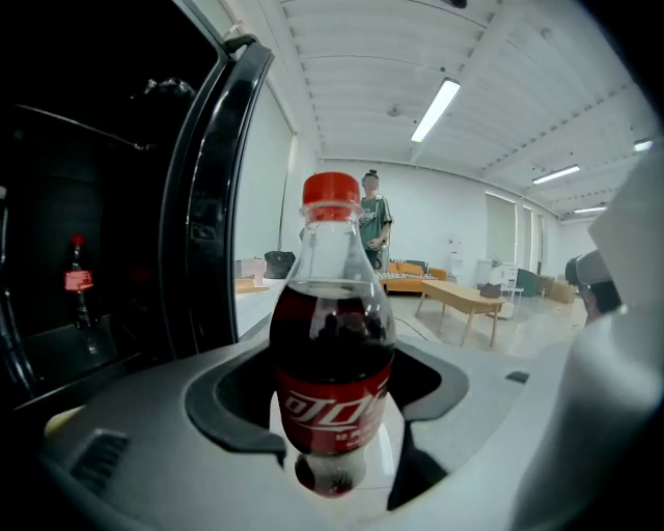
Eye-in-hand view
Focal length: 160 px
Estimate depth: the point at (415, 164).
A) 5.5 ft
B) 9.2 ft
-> B
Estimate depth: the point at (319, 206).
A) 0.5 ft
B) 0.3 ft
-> B
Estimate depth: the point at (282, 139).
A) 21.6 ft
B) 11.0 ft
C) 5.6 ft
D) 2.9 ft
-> C
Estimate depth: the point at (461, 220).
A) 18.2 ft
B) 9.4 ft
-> B
